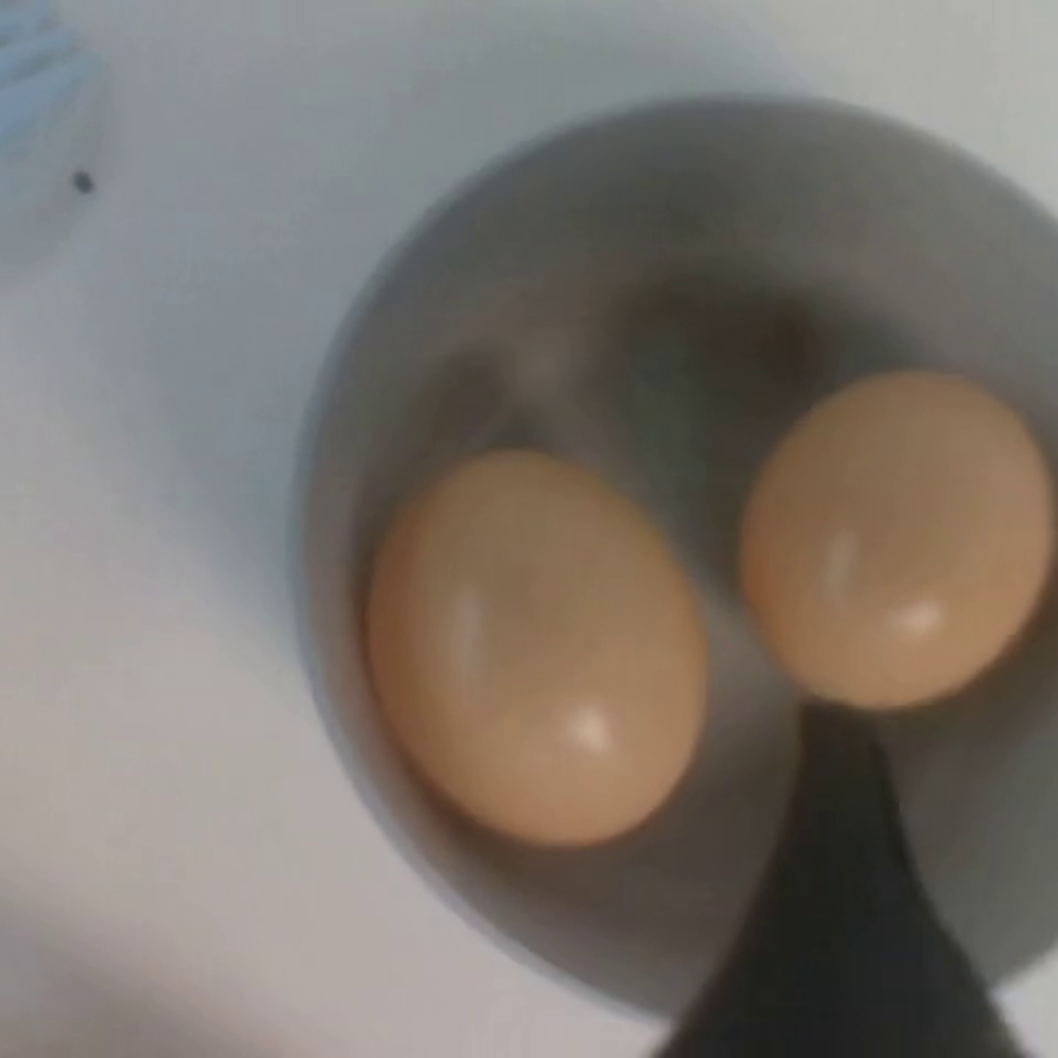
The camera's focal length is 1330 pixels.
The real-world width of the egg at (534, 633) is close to 45mm.
